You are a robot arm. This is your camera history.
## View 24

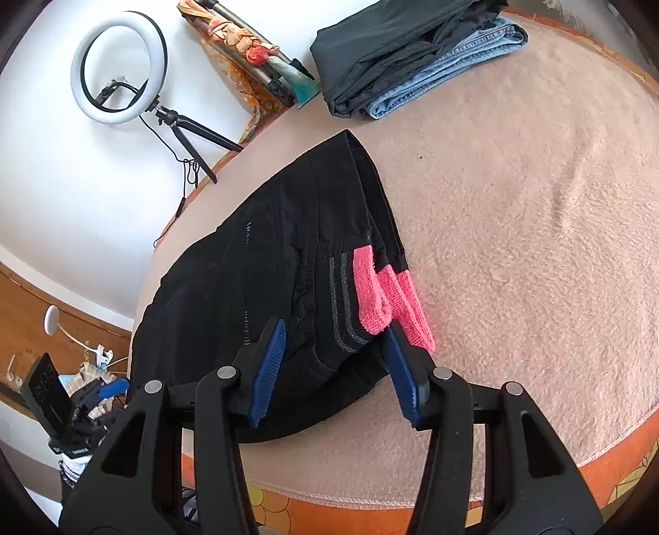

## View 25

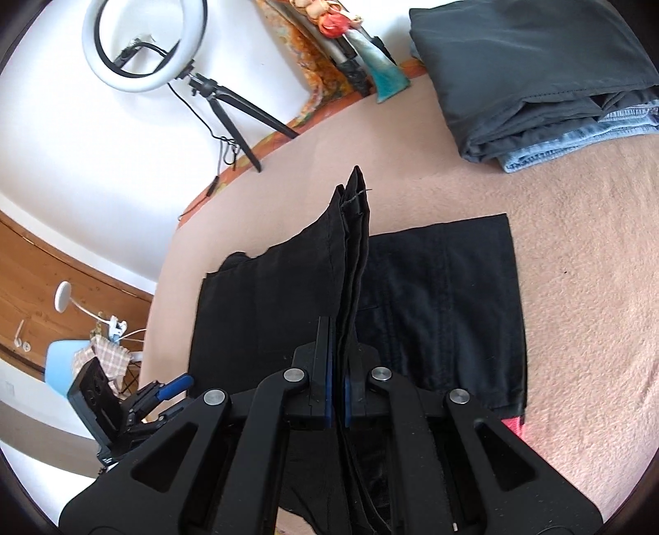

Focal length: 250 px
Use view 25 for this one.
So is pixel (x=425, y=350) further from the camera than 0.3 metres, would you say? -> No.
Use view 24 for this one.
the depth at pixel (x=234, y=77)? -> 0.358 metres.
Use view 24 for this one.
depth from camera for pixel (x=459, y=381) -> 0.067 metres.
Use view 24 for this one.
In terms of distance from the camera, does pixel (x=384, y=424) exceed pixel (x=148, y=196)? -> No.
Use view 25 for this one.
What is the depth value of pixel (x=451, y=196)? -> 0.179 metres.
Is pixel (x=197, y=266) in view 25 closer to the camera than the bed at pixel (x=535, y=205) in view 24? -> No.
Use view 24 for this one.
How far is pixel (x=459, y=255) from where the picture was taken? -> 0.126 metres.
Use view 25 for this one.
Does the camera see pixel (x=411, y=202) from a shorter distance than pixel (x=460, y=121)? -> No.
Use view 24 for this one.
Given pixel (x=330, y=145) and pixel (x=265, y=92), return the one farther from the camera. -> Pixel (x=265, y=92).
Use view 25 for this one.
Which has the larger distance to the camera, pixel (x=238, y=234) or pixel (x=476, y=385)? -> Pixel (x=238, y=234).
